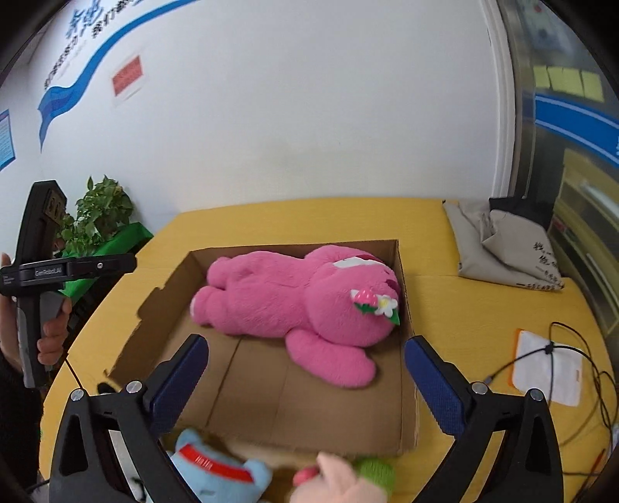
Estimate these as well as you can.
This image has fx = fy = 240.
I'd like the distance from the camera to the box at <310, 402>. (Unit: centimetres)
27.2 cm

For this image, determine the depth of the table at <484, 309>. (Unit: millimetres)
327 mm

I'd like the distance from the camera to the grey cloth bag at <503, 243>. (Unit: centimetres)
37.4 cm

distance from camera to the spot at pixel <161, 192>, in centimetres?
87.5 cm

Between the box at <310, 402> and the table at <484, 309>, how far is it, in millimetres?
326 mm

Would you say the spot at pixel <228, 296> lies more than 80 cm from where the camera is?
no

